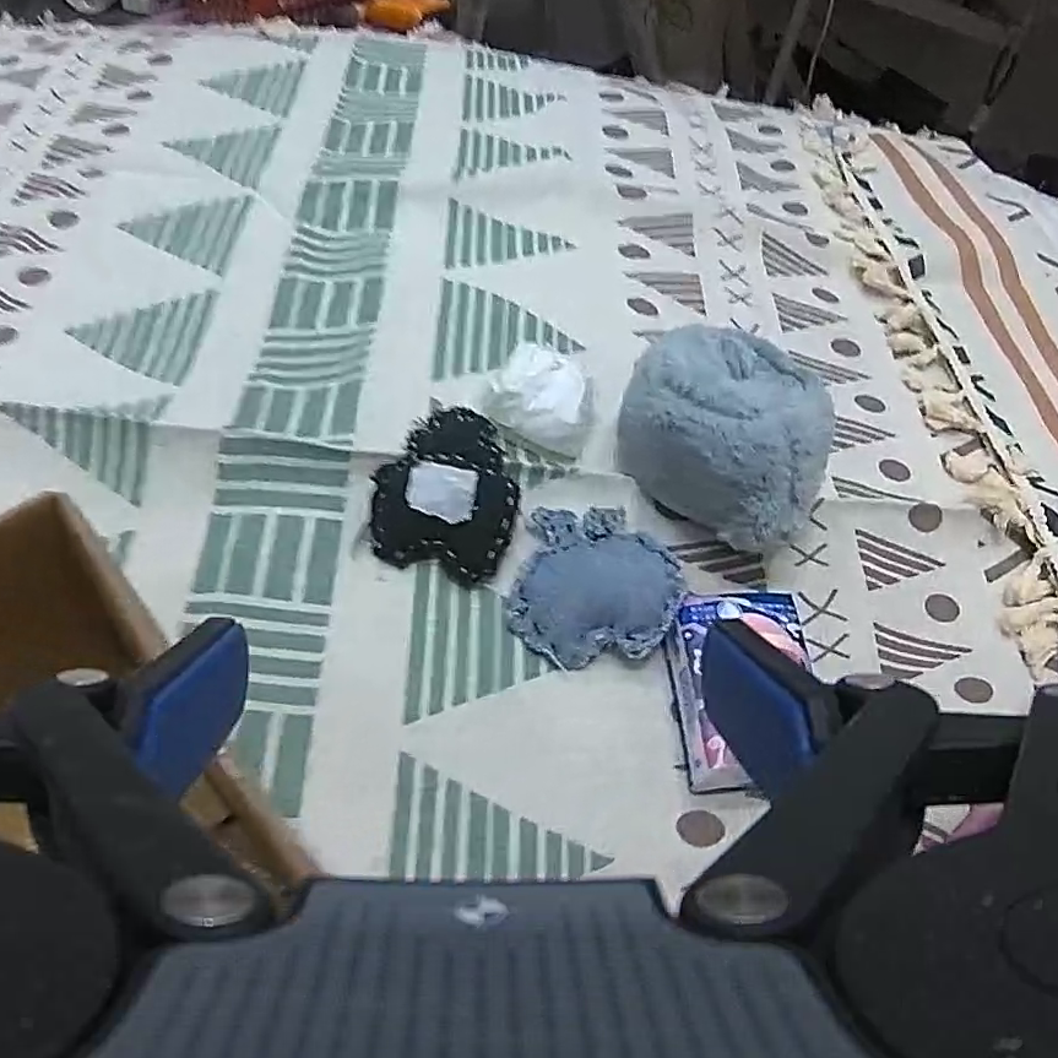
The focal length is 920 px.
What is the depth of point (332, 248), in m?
0.469
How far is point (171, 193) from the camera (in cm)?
49.1
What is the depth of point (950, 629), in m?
0.346
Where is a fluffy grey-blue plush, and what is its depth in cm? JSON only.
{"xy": [721, 424], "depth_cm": 32.3}
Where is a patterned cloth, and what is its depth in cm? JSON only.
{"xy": [156, 275], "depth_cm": 44.8}
